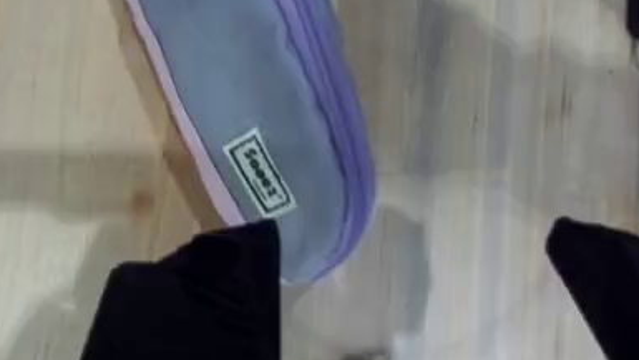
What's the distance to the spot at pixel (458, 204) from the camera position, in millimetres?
~368 mm
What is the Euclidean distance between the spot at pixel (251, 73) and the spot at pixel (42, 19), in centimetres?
~12.9 cm
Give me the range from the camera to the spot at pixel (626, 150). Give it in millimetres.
~411 mm
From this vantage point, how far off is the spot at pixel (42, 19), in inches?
~12.0 in
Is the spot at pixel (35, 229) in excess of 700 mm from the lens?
No
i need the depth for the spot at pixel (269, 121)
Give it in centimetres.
~26.0 cm
